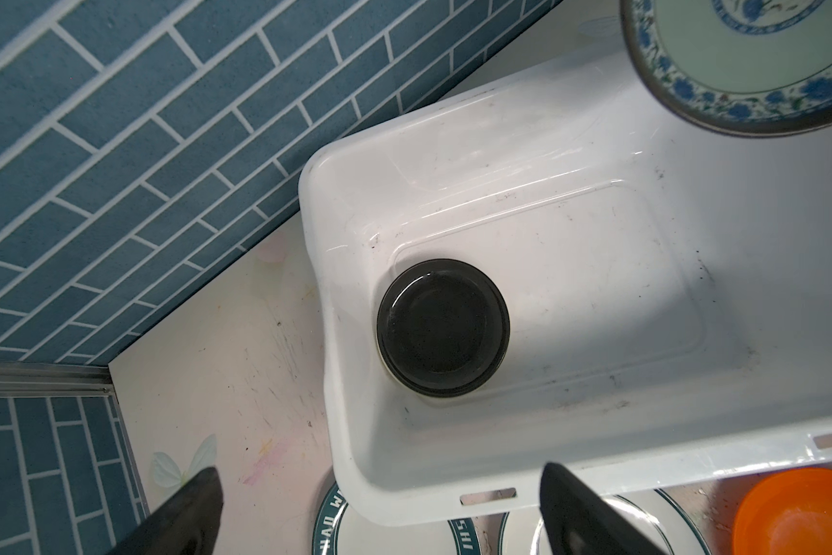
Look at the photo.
Give me the depth of the white plastic bin at 663,241.
=> 36.4 centimeters.
The cream plate at 650,511 left of the gripper? Yes or no?
=> No.
Please report the distance between the fingertips and the glossy round black plate at 444,324.
=> 30.0 centimeters.
Should the TCP slide left or right to align with the blue-green patterned plate at 740,46?
=> Right.
distance left right from fingers to the white plastic bin at 663,241?
=> 32.5 centimeters right.
Teleop check — nudging the hand 17 centimeters forward, would it still be short of the blue-green patterned plate at 740,46? Yes or no?
=> No.
